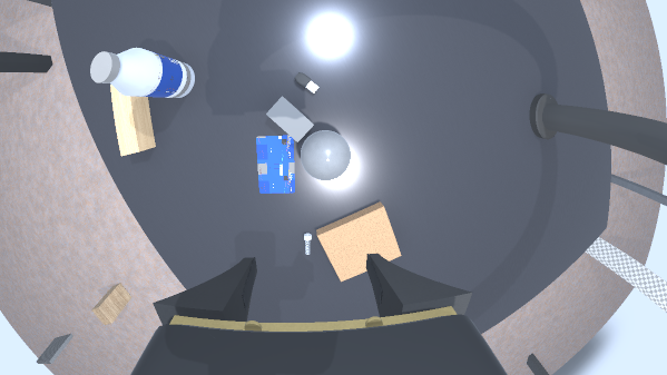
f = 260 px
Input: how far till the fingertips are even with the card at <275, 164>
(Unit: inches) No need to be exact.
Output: 11 inches
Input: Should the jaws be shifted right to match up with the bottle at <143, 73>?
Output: no
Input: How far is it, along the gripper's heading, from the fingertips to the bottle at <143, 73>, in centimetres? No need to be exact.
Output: 13 centimetres
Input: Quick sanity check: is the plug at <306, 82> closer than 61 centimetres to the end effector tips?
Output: yes
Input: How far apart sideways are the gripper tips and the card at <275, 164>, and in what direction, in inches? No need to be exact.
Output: 2 inches to the left
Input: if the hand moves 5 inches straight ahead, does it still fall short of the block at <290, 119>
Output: yes
